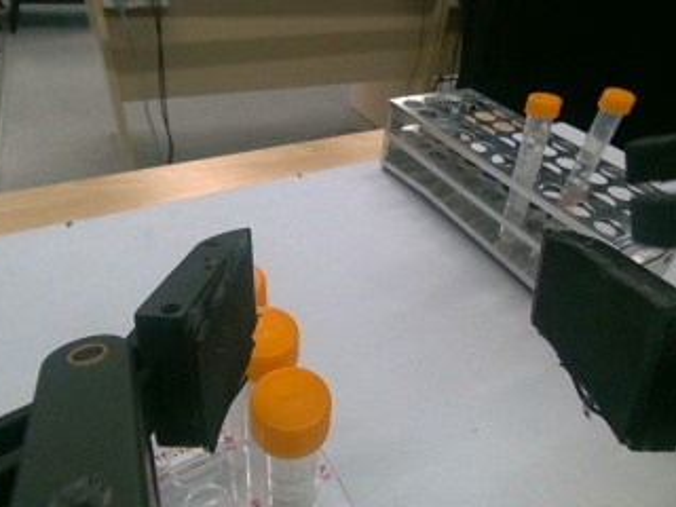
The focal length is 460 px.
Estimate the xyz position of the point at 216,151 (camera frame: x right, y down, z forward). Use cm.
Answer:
(-51.4, -43.5, 196.0)

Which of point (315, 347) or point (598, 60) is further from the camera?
point (598, 60)

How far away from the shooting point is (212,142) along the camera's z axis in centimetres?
201.9

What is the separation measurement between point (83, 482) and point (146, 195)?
42.5 cm

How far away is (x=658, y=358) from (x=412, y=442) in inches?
7.58

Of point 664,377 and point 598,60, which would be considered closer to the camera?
point 664,377

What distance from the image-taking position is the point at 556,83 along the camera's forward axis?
1216mm

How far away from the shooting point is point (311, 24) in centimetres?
150.6

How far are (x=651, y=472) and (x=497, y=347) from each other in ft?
0.331

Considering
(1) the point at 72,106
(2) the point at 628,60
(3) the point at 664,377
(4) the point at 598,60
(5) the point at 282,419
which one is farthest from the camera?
(1) the point at 72,106

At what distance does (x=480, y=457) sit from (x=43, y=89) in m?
2.799

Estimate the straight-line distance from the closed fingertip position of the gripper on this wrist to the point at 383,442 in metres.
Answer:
0.159

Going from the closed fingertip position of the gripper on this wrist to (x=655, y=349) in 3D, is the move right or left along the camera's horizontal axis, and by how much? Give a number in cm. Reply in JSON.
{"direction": "right", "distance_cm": 3.4}

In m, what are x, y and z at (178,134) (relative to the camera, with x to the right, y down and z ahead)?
(-0.706, -0.530, 2.049)

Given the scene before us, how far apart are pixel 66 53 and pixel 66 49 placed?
0.325 ft

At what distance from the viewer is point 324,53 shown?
1.583 m

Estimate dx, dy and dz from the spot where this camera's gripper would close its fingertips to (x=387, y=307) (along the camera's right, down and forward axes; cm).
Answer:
(2.2, 3.5, 20.4)

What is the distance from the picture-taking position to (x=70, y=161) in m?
1.802

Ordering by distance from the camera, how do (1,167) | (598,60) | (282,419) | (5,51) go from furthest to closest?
(5,51), (1,167), (598,60), (282,419)

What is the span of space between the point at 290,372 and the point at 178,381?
0.053 metres

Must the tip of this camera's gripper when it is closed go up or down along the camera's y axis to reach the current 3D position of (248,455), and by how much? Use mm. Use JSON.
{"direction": "down", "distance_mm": 67}

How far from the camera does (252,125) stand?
218.5 centimetres

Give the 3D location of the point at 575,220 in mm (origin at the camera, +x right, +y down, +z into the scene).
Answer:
(150, -21, 284)

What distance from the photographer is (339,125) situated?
227.2cm

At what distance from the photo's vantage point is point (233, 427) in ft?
0.530

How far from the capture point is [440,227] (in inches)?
15.59

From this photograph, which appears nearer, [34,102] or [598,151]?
[598,151]
